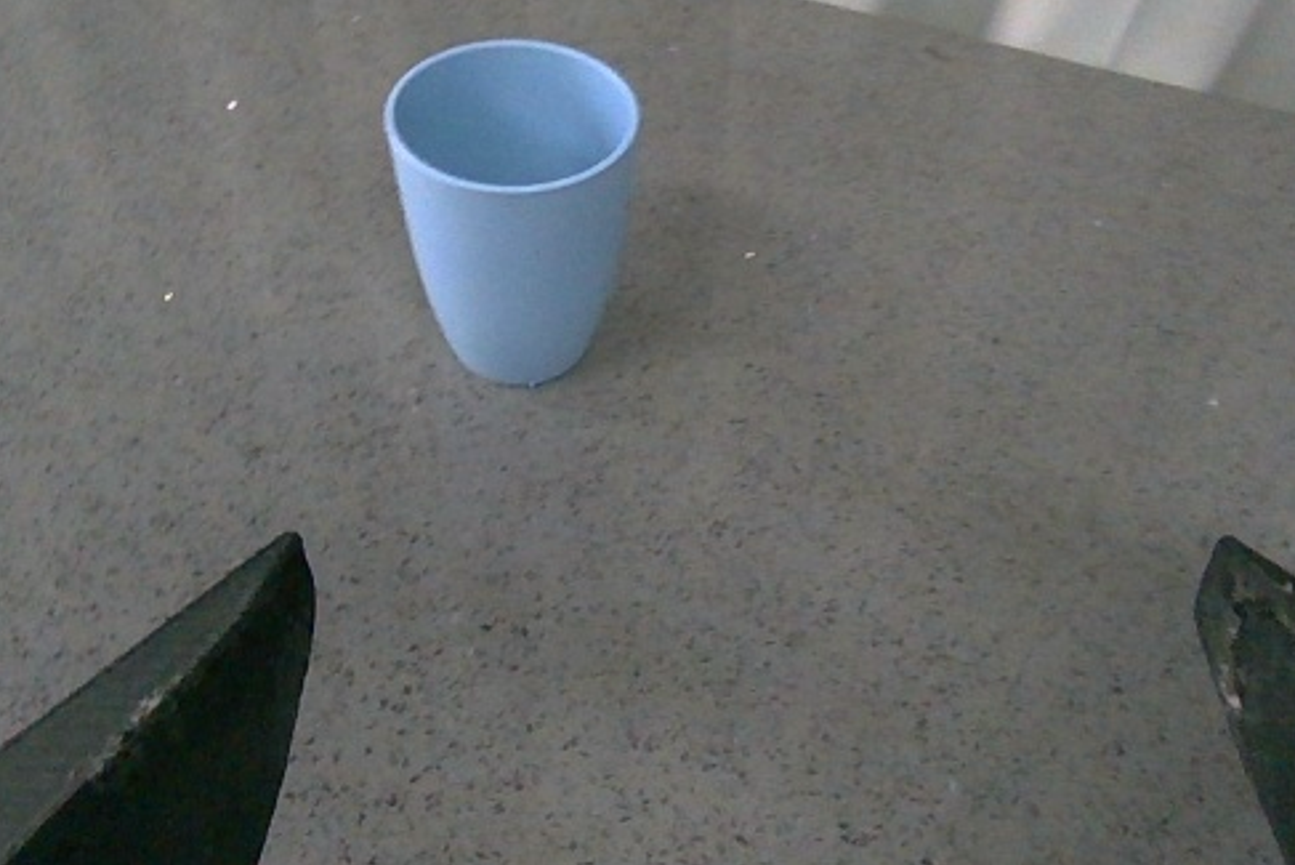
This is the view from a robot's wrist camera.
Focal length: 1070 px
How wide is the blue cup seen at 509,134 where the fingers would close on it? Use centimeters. 6.8 cm
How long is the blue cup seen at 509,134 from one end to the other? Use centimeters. 11.7 cm
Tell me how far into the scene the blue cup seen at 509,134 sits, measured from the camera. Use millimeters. 374 mm
